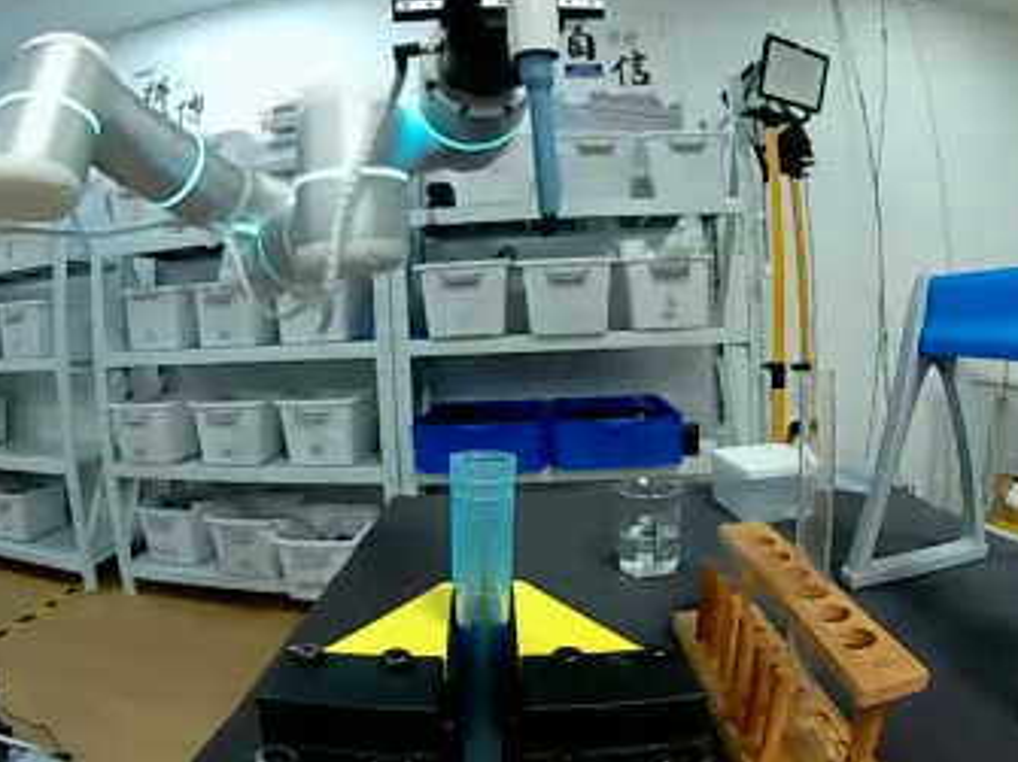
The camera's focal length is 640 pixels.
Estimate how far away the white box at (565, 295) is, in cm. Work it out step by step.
Actual span ≈ 24.0 cm
Endpoints: (527, 295), (606, 295)
Span in the image = 606 - 527 = 79 px
Distance from the camera = focal length * actual span / span in the image = 640 * 24.0 / 79 = 194.4 cm
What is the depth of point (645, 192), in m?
2.055
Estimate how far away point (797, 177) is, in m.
2.014
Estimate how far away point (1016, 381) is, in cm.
174.6
